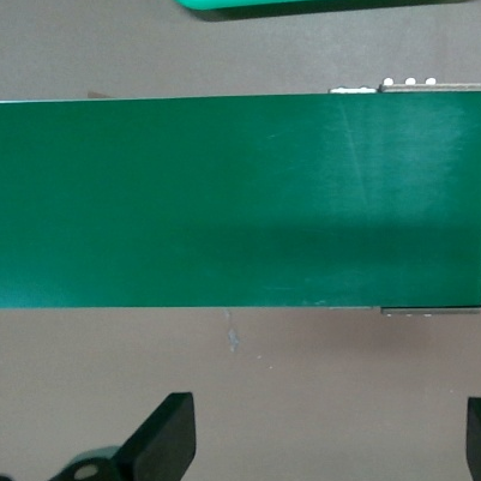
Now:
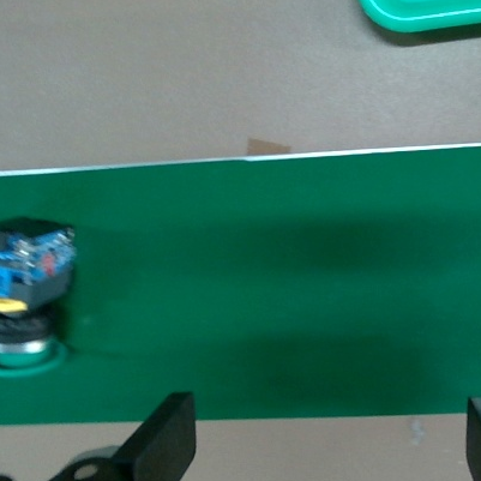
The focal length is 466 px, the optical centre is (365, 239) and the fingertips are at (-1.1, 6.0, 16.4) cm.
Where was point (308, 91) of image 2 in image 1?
[134, 54]
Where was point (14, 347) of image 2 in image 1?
out of view
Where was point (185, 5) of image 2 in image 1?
out of view
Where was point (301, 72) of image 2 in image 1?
[127, 38]
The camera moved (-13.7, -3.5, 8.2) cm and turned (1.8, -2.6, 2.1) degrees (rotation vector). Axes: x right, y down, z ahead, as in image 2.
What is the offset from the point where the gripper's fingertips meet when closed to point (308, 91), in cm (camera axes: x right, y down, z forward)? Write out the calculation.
Same point in image 1: (134, 54)
Lens distortion: small
With the camera's turn undone = (134, 54) rotated by (-1.8, 2.6, -2.1) degrees = (156, 82)
Shift in x = 156 − 308 = -152 px
Pixels from centre = 156 − 365 = -209 px
Depth = (focal length × move right − pixels from centre × move ahead) / shift = (466 × (-13.7) − (-209) × 8.2) / (-152) = (-6384.2 − (-1713.8)) / (-152) = -4670.4 / (-152) = 30.7 cm
Right of the camera = (x − centre x) × depth / focal length = (308 − 365) × 30.7 / 466 = -3.8 cm
Down from the camera = (y − centre y) × depth / focal length = (91 − 239) × 30.7 / 466 = -9.8 cm
Offset = (right, down, depth) − fingertips = (-3.8, -9.8, 30.7) − (-1.1, 6.0, 16.4) = (-2.7, -15.8, 14.3) cm
Would the fingertips close on that exact spot? no
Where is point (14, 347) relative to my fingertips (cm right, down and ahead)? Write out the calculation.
Same point in image 1: out of view, so can't triangulate
Depth by eye ≈ 24.8 cm
Right of the camera ≈ -18.9 cm
Down from the camera ≈ 5.8 cm
Offset = (right, down, depth) − fingertips = (-18.9, 5.8, 24.8) − (-1.1, 6.0, 16.4) = (-17.8, -0.2, 8.4) cm
Would the fingertips close on that exact spot? no
